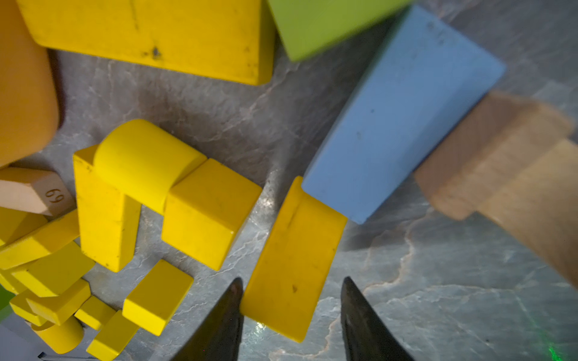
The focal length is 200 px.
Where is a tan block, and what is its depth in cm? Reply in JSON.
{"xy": [500, 162], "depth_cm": 4.7}
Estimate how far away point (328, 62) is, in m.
0.072
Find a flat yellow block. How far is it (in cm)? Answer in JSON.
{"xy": [294, 259], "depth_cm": 7.8}
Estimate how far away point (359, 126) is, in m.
0.064
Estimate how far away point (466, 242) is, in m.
0.091
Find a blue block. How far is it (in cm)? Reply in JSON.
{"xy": [403, 112], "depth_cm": 6.0}
